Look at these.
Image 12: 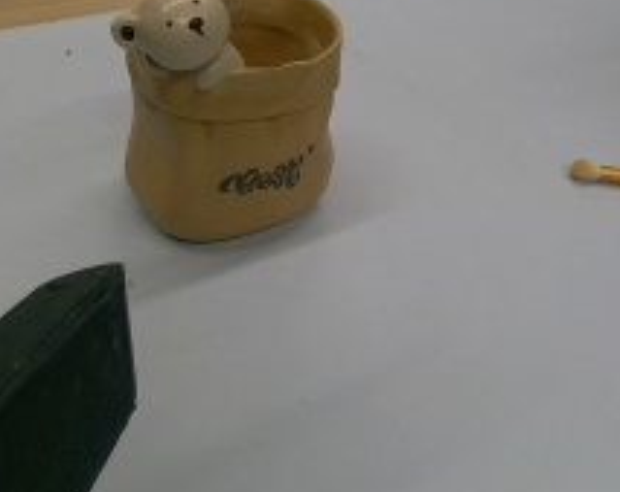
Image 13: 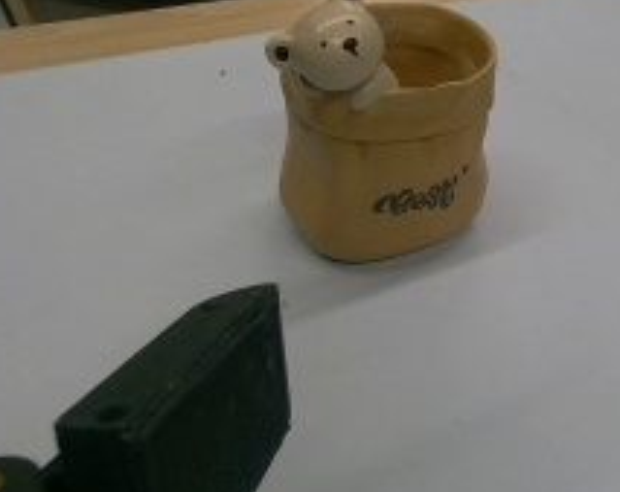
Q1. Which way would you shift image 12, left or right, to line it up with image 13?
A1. right

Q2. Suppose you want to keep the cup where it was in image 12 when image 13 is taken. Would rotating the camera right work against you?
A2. no

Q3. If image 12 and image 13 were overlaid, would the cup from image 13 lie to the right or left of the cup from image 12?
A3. right

